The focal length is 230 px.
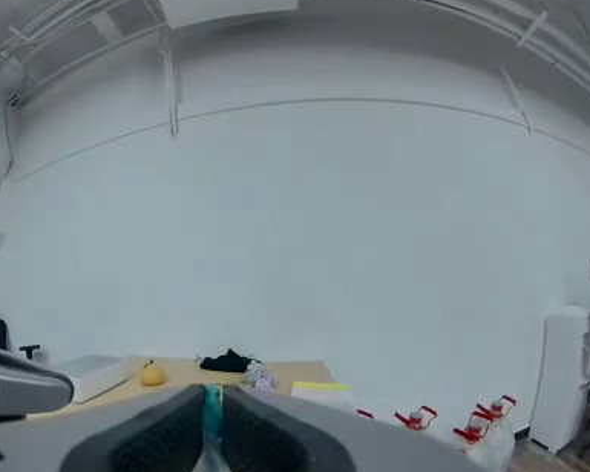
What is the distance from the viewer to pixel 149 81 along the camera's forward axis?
50.97 inches

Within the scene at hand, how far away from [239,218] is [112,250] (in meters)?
0.759

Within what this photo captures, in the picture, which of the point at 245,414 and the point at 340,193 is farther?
the point at 340,193

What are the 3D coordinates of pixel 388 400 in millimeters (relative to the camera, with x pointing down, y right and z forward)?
(781, 522, 1012)

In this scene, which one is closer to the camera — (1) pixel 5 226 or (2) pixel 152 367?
(2) pixel 152 367

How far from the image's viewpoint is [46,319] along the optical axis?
865 millimetres

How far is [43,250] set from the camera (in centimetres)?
96.3

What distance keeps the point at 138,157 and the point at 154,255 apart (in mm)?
638

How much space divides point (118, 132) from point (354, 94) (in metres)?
1.496

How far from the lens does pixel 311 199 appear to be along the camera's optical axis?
3.902 ft

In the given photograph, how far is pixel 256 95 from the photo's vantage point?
4.311 feet

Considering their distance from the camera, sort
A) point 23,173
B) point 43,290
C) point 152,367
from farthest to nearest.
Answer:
point 23,173 → point 43,290 → point 152,367

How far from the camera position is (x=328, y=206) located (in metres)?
1.191

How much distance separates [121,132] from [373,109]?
5.102 feet

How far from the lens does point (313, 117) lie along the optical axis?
1.306 meters

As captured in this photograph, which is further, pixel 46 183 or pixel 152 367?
pixel 46 183

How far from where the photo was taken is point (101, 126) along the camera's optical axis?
1.198 meters

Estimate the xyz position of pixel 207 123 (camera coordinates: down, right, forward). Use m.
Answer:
(-0.676, -0.467, 1.247)

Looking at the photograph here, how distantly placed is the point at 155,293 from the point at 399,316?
123.1cm

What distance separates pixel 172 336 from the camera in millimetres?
965

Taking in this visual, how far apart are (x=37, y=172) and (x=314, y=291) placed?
2201 mm

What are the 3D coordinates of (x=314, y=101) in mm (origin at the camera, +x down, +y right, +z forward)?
(-775, 148, 1333)

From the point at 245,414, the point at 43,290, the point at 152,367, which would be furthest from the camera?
the point at 43,290
